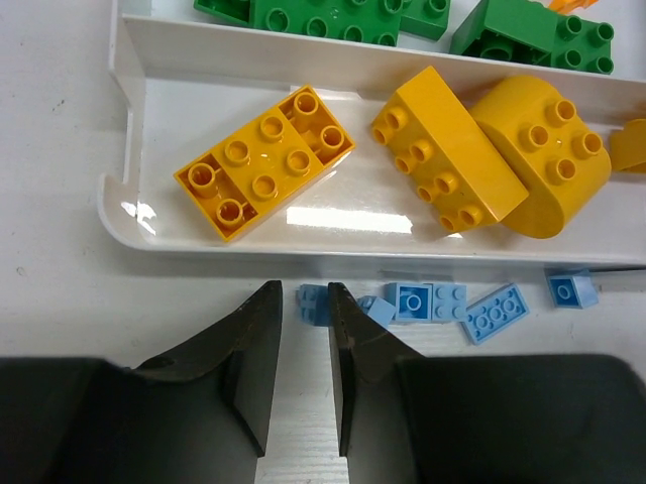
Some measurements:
### After spinning the image a half circle, would the small blue brick located at 497,312 lie right or left of centre?
left

### One statement says the small blue brick located at 497,312 is right of the image centre; another says it is left. Which should be rejected, the first or the second?
the second

### With the gripper at the image centre, which of its sides is less likely to bump the small blue lego located at 572,289, left or right?
left

